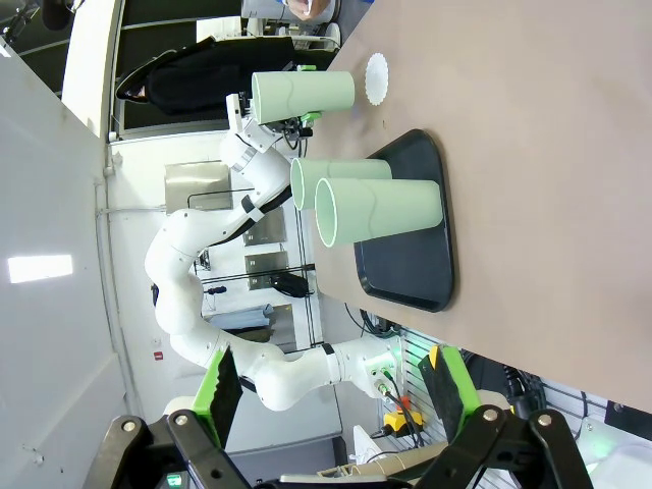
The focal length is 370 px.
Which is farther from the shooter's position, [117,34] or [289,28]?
[117,34]

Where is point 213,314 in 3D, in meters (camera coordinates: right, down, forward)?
(-1.327, 0.693, 4.139)

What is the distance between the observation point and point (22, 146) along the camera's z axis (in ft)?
6.37

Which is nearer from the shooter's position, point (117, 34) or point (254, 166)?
point (254, 166)

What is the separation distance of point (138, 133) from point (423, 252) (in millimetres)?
4417

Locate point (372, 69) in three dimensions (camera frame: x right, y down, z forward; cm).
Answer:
(8.2, -33.9, 61.8)

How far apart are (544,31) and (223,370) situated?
0.38 metres

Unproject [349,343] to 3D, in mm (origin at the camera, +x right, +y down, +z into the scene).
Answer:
(63, 248, 1010)

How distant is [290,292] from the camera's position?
411.6 centimetres

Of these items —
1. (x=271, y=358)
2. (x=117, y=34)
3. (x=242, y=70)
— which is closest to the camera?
(x=271, y=358)

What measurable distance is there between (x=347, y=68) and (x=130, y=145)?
13.406ft

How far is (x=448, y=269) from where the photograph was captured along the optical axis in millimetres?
470

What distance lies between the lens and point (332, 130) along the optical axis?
87.0 cm

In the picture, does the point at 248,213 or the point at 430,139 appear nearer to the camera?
the point at 430,139

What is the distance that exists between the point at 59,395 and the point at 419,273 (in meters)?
2.80

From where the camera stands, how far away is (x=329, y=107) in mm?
605

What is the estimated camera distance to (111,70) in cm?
354.6

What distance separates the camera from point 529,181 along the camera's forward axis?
33.0 cm

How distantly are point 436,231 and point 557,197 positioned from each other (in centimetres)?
21.6

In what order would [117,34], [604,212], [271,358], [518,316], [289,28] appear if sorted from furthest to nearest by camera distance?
[117,34]
[289,28]
[271,358]
[518,316]
[604,212]

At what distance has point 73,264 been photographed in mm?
2811

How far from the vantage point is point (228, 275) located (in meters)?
4.20

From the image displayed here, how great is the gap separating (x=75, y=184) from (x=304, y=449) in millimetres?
4304
